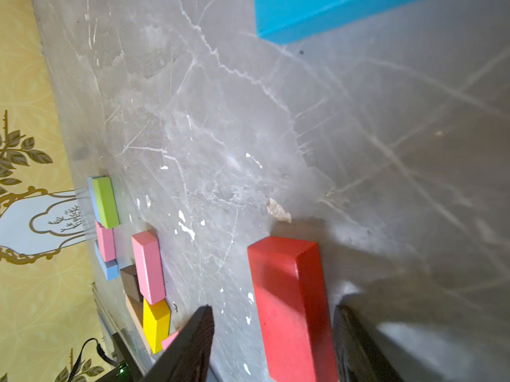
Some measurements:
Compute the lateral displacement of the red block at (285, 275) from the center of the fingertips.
Relative to the jaws, the side-to-side position of the red block at (285, 275) is 6 mm to the right.
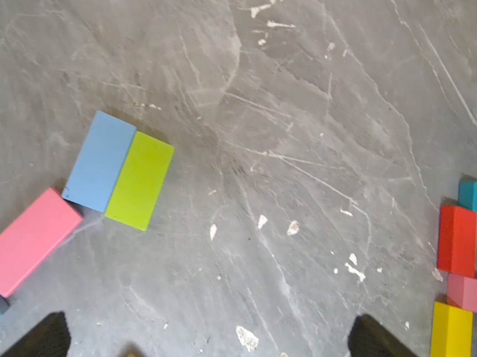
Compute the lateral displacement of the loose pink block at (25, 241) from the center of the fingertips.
Relative to the jaws, the side-to-side position of the loose pink block at (25, 241) is 111 mm to the left.
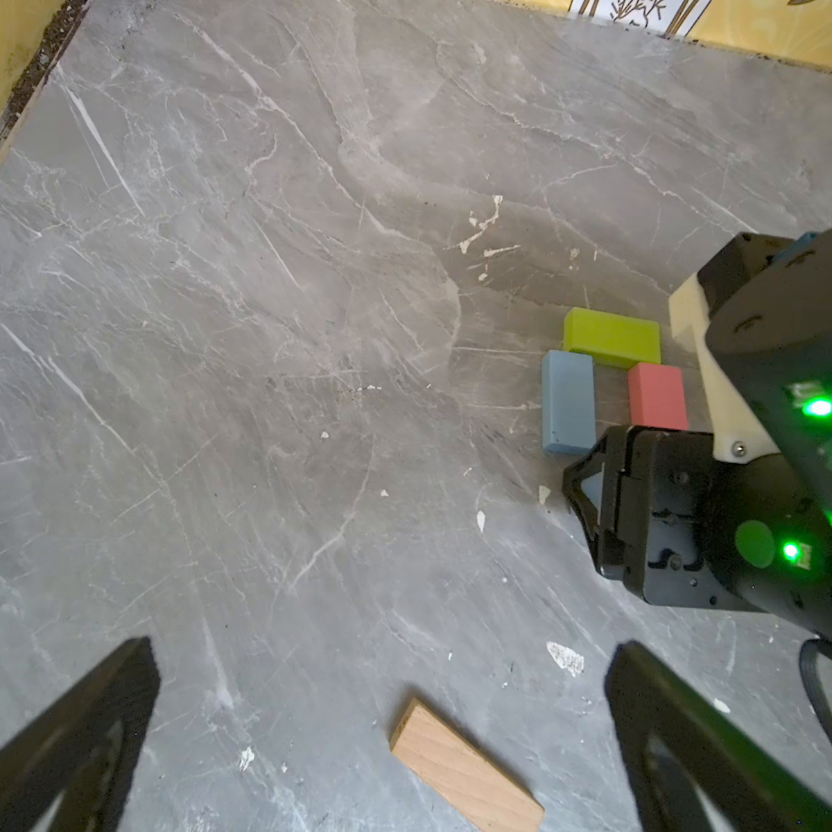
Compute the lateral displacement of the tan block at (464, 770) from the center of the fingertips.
Relative to the jaws, the side-to-side position of the tan block at (464, 770) is 44 mm to the right.
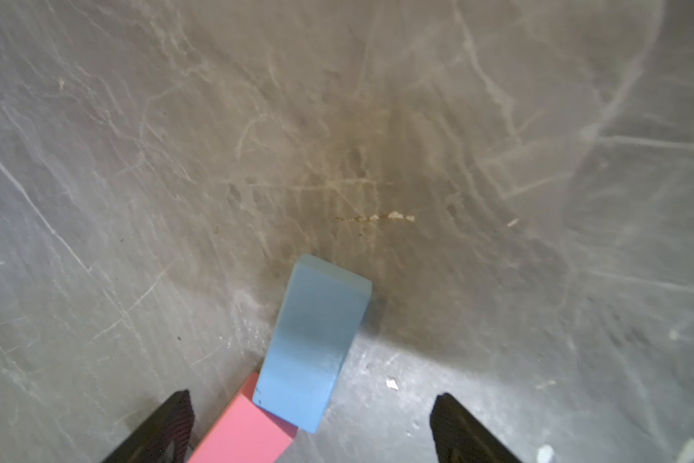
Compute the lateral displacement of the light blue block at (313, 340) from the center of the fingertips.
Relative to the jaws, the side-to-side position of the light blue block at (313, 340) is 3 mm to the right.
